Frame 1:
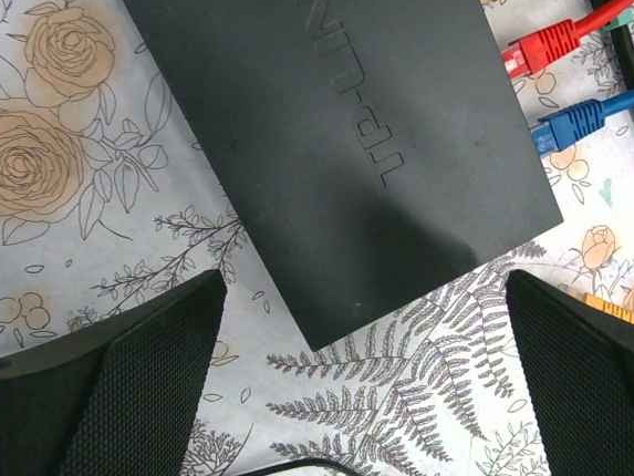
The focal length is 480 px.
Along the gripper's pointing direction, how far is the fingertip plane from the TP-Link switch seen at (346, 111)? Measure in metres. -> 0.039 m.
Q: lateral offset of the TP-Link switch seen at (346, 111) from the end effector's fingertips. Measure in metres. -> 0.007 m left.
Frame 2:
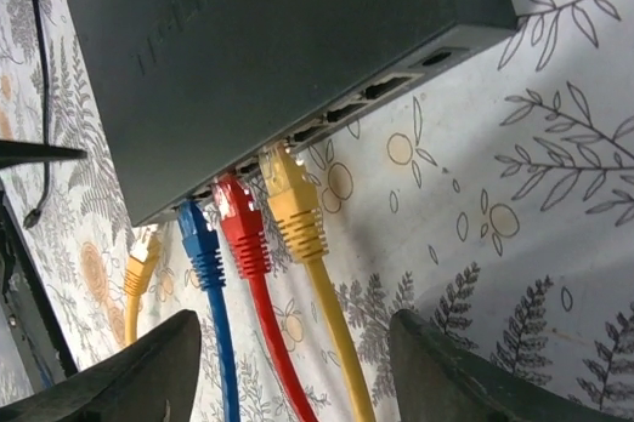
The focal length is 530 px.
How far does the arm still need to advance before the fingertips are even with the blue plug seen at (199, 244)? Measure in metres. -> 0.046 m.
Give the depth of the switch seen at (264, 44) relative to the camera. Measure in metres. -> 0.132 m.
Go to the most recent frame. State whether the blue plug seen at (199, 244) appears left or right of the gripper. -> Left.
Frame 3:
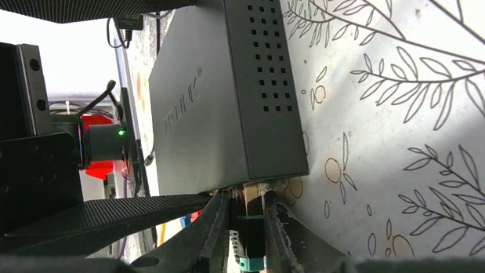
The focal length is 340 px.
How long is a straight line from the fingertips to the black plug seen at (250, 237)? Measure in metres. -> 0.022 m.
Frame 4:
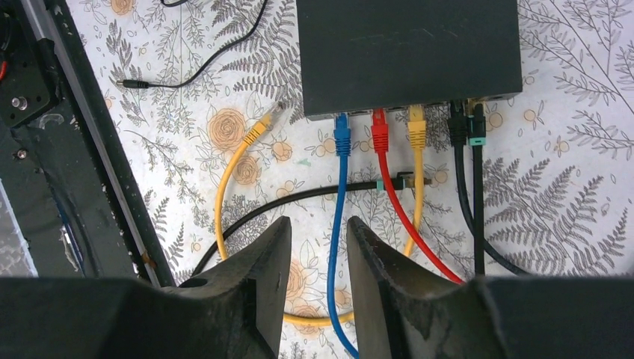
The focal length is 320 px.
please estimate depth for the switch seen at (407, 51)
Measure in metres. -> 0.239 m.
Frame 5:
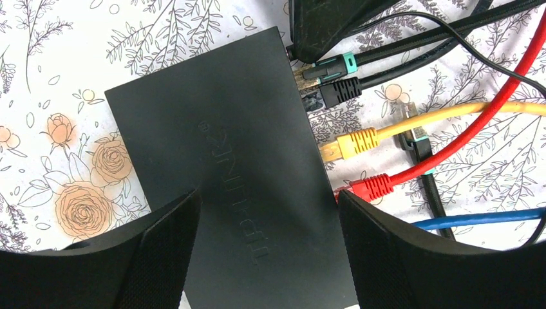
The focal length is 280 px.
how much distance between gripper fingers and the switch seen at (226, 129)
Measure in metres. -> 0.041 m.
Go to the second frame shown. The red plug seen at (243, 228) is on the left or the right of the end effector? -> Left.
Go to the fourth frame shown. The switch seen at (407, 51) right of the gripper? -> Yes.
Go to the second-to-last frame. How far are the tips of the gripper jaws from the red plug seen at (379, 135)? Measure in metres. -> 0.126 m.
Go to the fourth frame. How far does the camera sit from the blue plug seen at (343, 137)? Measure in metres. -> 0.259 m.
